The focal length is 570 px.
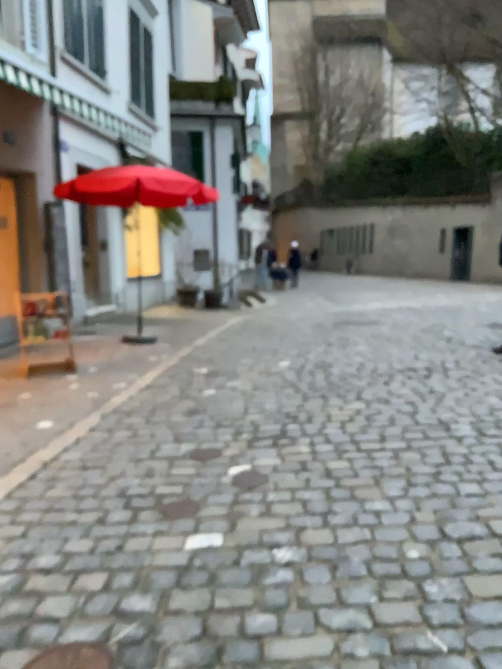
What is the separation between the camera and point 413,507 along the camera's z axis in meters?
2.61

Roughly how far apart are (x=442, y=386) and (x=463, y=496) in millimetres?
1988

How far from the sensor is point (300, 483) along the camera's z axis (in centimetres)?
295

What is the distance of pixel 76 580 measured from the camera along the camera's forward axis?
2174 mm

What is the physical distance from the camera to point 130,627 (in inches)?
74.5

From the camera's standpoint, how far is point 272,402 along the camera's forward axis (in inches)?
174

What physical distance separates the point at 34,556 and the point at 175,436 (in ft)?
4.81

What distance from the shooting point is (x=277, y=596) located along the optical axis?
2.01 meters

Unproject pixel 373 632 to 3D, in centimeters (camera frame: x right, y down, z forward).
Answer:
(39, 97, 180)

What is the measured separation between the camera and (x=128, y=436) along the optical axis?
3752 mm

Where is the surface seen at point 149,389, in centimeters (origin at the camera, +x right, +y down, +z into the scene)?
(-86, 53, 484)

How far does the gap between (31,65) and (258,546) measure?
4246 millimetres

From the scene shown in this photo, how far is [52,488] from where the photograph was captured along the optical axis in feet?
9.83

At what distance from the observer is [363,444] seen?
3441mm

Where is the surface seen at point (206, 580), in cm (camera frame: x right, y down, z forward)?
(-16, 95, 213)

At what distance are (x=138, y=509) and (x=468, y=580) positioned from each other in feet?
4.91

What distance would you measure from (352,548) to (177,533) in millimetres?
763
